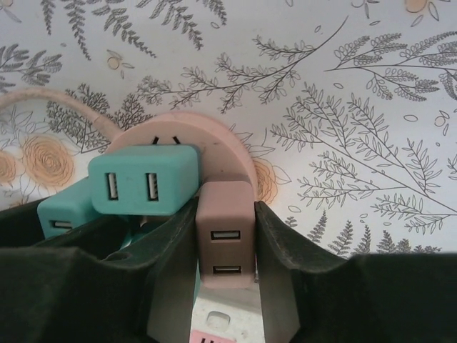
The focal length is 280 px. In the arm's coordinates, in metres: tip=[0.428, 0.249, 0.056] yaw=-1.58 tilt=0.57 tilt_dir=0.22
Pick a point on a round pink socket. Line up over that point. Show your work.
Round pink socket: pixel (224, 156)
Going straight down, the gripper lands at: (226, 206)
Gap right in the picture ~ -0.003 m
Gap up in the picture ~ 0.024 m
Picture right, in the arm's axes = (cos(yaw), sin(yaw)) = (cos(-1.58), sin(-1.58)) = (-0.009, -1.000)
Picture up, in the arm's axes = (-sin(yaw), cos(yaw)) = (1.000, -0.009)
Move = gap right * picture right + gap up * picture up = -0.003 * (-0.009, -1.000) + 0.024 * (1.000, -0.009) = (0.024, 0.003) m
New position = tip + move = (0.428, 0.249) + (0.024, 0.003) = (0.452, 0.252) m
Distance to move = sqrt(0.024**2 + 0.003**2) = 0.024 m
Lined up before the move (within 0.02 m)? 0.024 >= 0.02, so no
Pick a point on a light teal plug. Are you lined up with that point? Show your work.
Light teal plug: pixel (138, 180)
Going straight down, the gripper lands at: (226, 206)
Gap right in the picture ~ -0.031 m
Gap up in the picture ~ 0.025 m
Picture right, in the arm's axes = (cos(yaw), sin(yaw)) = (cos(-1.58), sin(-1.58)) = (-0.009, -1.000)
Picture up, in the arm's axes = (-sin(yaw), cos(yaw)) = (1.000, -0.009)
Move = gap right * picture right + gap up * picture up = -0.031 * (-0.009, -1.000) + 0.025 * (1.000, -0.009) = (0.025, 0.031) m
New position = tip + move = (0.428, 0.249) + (0.025, 0.031) = (0.453, 0.280) m
Distance to move = sqrt(0.025**2 + 0.031**2) = 0.040 m
Lined up (within 0.02 m)? 0.040 >= 0.02, so no
